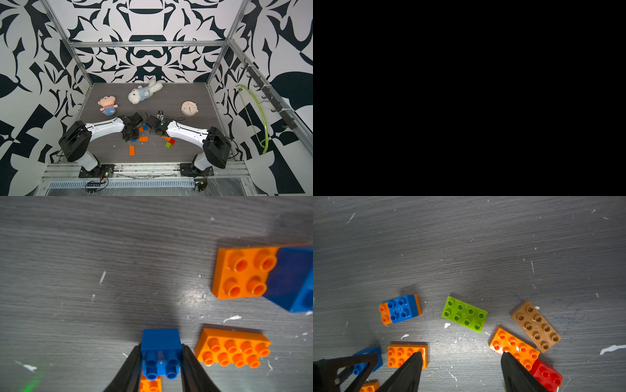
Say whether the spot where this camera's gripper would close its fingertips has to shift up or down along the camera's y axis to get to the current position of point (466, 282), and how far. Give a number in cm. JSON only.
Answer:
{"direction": "up", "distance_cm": 6.7}

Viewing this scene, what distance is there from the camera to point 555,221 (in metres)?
0.15

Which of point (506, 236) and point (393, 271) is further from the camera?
point (393, 271)

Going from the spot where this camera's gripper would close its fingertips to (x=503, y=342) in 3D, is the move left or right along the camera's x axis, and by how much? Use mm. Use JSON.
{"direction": "right", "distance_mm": 54}

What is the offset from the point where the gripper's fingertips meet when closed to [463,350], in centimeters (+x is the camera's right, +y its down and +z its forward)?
(-0.3, 3.2, 7.7)

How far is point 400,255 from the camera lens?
181 mm

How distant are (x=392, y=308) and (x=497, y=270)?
0.16 meters

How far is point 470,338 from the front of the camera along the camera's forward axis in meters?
0.17

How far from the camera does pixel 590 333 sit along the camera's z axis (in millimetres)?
150

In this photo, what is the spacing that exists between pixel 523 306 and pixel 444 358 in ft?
0.47

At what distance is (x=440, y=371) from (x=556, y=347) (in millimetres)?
177

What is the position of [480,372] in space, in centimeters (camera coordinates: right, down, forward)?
(2.4, 11.2, 17.0)

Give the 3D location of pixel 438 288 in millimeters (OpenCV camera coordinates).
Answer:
(-43, -9, 175)

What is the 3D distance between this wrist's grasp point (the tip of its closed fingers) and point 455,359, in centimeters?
9.2

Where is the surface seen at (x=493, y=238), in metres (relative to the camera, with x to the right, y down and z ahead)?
(0.043, -0.078, 0.163)

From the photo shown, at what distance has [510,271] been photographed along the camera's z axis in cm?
16.1

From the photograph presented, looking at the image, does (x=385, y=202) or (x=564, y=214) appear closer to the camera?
(x=564, y=214)

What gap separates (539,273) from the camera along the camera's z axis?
15.6cm

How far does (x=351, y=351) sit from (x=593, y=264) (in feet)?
1.33

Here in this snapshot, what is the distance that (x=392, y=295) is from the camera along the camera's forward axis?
7.28 inches

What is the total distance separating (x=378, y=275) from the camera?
0.19 m

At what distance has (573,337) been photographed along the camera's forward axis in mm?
153

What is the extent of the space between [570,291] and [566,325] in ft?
0.15

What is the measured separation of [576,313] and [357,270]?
35.2cm

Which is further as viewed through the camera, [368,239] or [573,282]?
[368,239]
